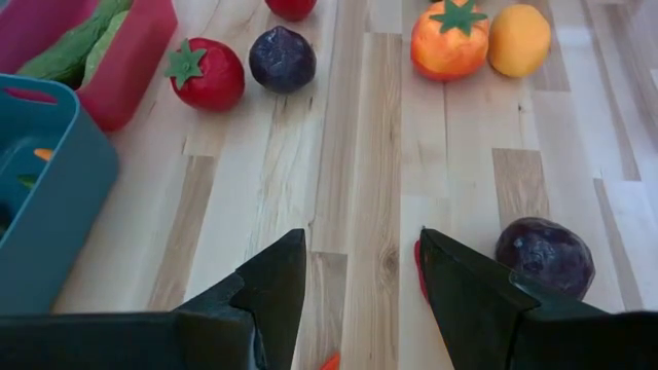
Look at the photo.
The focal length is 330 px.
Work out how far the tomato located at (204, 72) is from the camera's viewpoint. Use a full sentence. Relative to the camera, the tomato located at (204, 72) sits at a depth of 29.0cm.
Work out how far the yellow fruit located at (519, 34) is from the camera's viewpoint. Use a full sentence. Relative to the camera, the yellow fruit located at (519, 34) sits at a depth of 31.9cm.
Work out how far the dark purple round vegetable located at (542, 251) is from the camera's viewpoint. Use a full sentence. Relative to the camera, the dark purple round vegetable located at (542, 251) sits at a depth of 22.8cm.
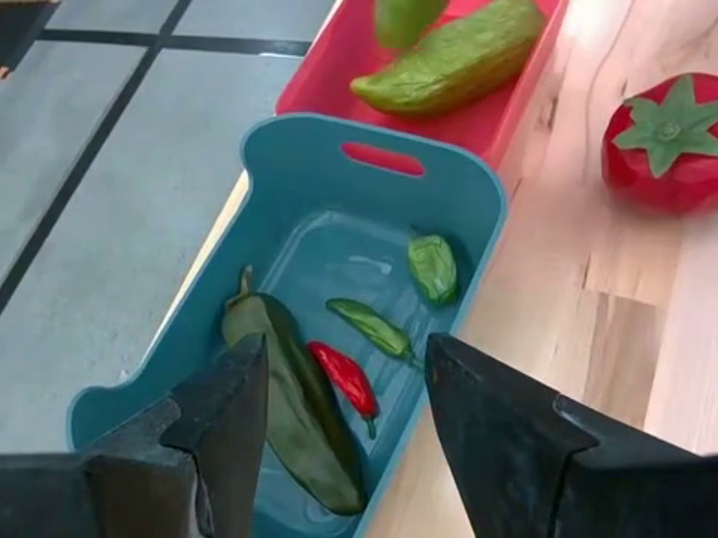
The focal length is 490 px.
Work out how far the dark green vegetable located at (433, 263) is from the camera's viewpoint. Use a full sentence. Relative to the camera, the dark green vegetable located at (433, 263) sits at a depth of 25.9cm.
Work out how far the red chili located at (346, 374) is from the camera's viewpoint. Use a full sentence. Relative to the camera, the red chili located at (346, 374) sits at a depth of 26.1cm.
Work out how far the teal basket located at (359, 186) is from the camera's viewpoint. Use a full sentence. Relative to the camera, the teal basket located at (359, 186) sits at a depth of 27.9cm.
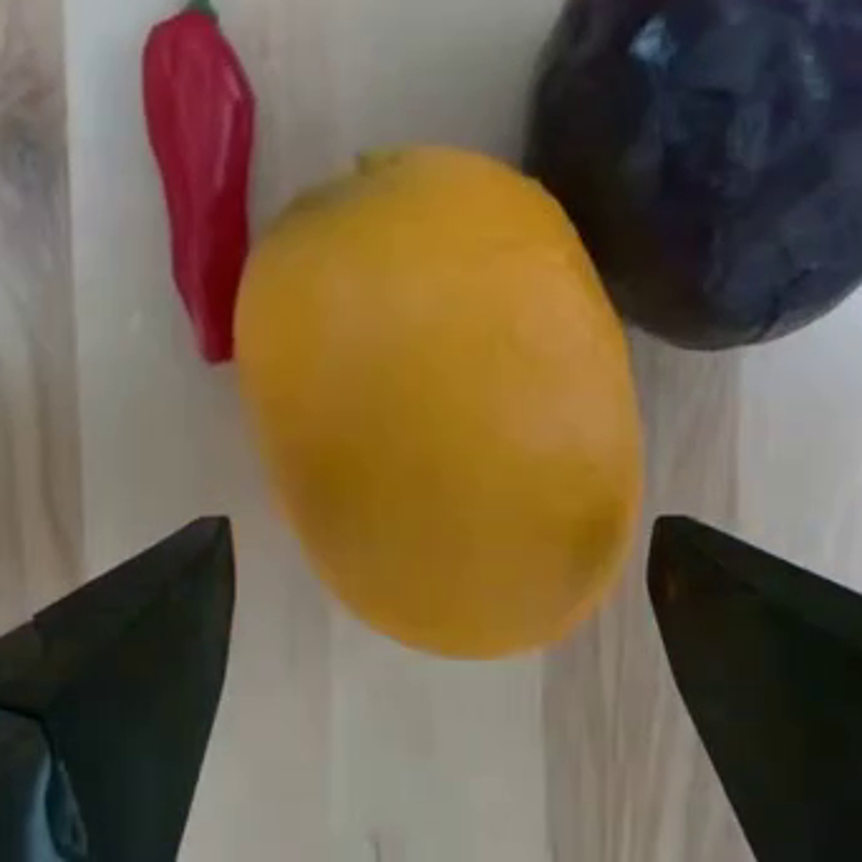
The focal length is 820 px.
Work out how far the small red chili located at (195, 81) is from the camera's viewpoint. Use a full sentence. Relative to the camera, the small red chili located at (195, 81) sits at a depth of 12.8cm.
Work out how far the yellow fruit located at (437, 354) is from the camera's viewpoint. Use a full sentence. Relative to the camera, the yellow fruit located at (437, 354) sits at a depth of 10.2cm.
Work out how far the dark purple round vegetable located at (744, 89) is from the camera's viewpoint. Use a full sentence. Relative to the camera, the dark purple round vegetable located at (744, 89) sits at a depth of 10.7cm.
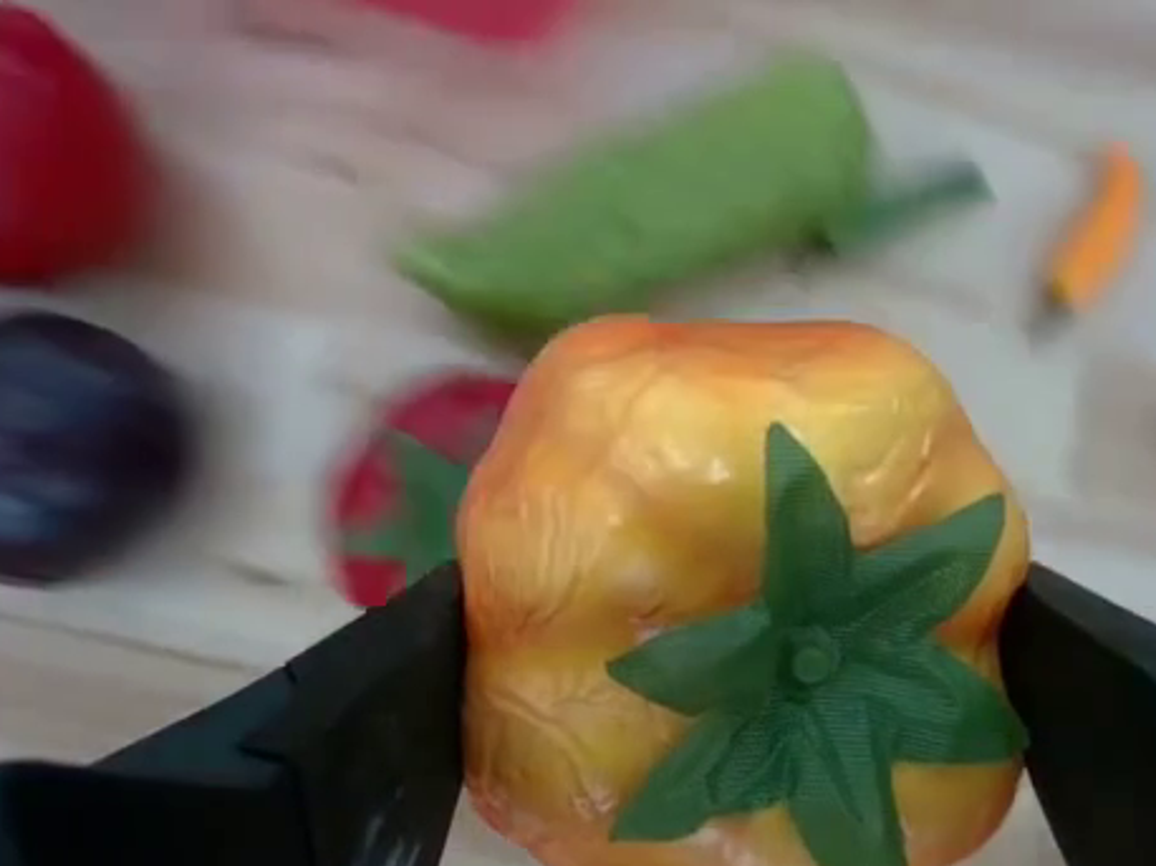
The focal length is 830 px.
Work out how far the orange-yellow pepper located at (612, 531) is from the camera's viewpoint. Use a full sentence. Relative to the camera, the orange-yellow pepper located at (612, 531) sits at a depth of 8.4cm.
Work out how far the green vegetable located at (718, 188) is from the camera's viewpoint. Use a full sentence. Relative to the camera, the green vegetable located at (718, 188) sits at a depth of 20.2cm.
